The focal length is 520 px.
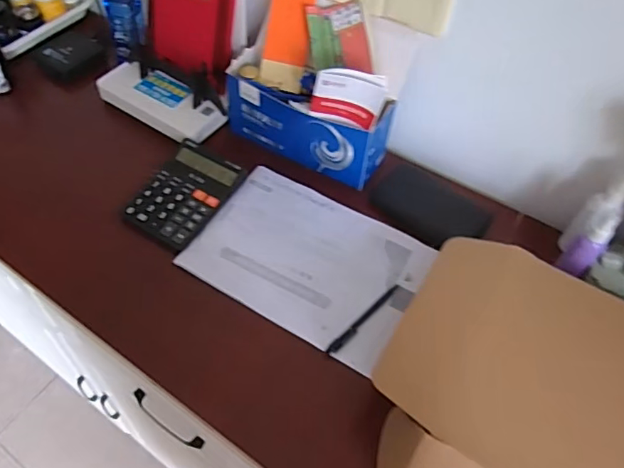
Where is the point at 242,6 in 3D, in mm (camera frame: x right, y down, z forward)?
(-105, -343, 765)

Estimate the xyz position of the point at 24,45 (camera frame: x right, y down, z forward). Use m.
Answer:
(-0.528, -0.347, 0.901)

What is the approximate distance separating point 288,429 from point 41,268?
390 mm

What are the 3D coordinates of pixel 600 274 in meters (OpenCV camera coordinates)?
(0.354, 0.048, 0.686)

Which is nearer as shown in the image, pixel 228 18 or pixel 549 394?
pixel 549 394

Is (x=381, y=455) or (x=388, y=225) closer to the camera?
(x=381, y=455)

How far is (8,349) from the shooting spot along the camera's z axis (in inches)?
54.96

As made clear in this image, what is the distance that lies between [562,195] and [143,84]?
66.5 cm

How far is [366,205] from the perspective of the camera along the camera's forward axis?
2.595 feet

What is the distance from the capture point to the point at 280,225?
2.425 feet

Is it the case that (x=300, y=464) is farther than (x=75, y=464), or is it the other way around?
(x=75, y=464)

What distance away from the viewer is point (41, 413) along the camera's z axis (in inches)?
50.97

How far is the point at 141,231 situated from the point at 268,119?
0.25m

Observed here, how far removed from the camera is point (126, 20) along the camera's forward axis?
862mm

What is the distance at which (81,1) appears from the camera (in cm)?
99.9

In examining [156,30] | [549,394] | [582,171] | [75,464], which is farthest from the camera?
[75,464]

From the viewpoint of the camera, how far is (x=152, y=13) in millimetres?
841

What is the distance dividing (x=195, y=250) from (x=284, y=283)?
0.13 m

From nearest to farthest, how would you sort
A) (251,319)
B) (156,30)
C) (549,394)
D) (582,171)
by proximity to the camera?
(549,394), (251,319), (582,171), (156,30)

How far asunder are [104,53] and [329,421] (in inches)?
30.00

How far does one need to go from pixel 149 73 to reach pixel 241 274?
0.41 m

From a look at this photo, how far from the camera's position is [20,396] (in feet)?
4.35

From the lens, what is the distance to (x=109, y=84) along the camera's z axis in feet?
2.80
